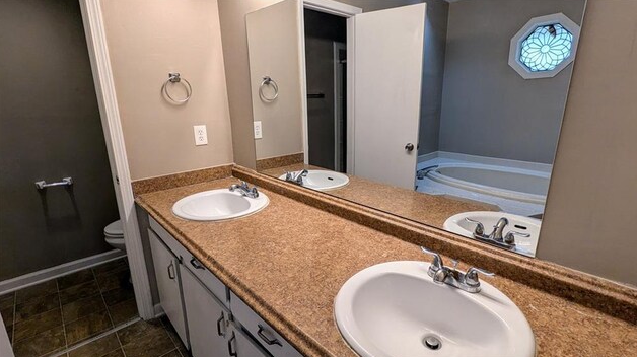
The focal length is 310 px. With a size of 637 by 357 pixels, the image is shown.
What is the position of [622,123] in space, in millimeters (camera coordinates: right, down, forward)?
(661, -120, 674)

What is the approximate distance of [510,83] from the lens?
35.4 inches

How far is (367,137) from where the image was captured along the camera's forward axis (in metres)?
1.35

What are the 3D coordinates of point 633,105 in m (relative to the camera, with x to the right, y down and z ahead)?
(0.67, -0.15, 0.65)

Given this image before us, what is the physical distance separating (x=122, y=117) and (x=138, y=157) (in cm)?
23

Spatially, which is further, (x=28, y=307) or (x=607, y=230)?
(x=28, y=307)

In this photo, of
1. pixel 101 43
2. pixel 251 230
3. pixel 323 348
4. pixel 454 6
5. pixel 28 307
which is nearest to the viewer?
pixel 323 348

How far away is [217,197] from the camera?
1.81 m

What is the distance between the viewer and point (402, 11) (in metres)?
1.12

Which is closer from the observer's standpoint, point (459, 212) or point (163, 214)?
point (459, 212)

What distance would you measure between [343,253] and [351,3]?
1043 millimetres

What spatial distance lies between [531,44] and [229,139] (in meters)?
1.71

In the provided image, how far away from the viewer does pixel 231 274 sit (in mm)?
966

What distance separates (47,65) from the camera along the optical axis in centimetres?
220

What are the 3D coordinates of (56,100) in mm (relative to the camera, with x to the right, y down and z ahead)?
(-1894, -560, 2264)

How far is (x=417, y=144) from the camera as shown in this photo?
3.89 feet

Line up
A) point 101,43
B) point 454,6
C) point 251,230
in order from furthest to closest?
point 101,43 > point 251,230 > point 454,6

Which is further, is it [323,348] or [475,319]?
[475,319]

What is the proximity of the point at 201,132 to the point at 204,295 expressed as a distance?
1.09 metres

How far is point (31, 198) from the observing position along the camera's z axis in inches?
89.6

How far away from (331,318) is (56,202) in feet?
8.51

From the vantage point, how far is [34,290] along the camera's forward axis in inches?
91.0

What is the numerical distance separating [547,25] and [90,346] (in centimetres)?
251
